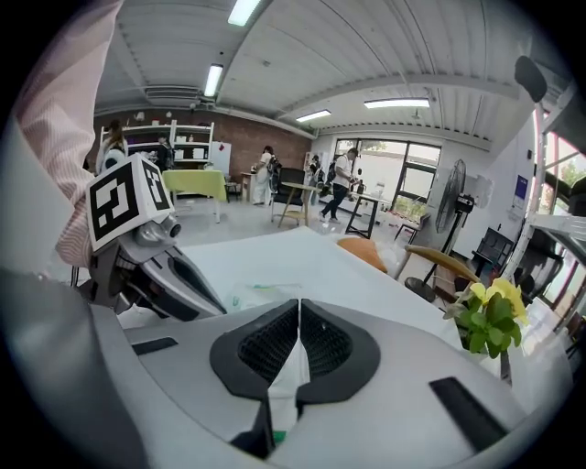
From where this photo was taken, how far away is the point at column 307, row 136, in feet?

15.8 feet or so.

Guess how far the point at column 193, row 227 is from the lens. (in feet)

Close to 5.9 feet.

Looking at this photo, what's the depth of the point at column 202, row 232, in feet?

Its depth is about 5.7 feet.

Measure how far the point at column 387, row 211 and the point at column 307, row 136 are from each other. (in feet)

Around 13.4 feet, point to point.

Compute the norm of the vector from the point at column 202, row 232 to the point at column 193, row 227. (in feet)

Roughly 0.8 feet in a straight line.

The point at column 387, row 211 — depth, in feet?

Looks like 11.9 feet.

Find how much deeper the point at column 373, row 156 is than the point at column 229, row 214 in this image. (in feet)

Around 4.2 feet, I think.

